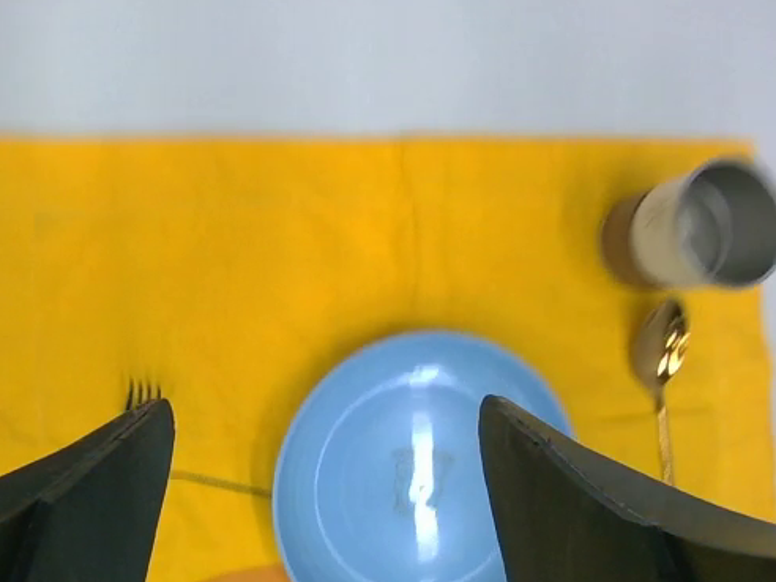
What about the spoon, within 47 centimetres of the jaw tips? Return a boolean.
Answer: true
The cloth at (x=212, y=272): nearer than 10 centimetres to the end effector's fingertips? Return a boolean.
Answer: false
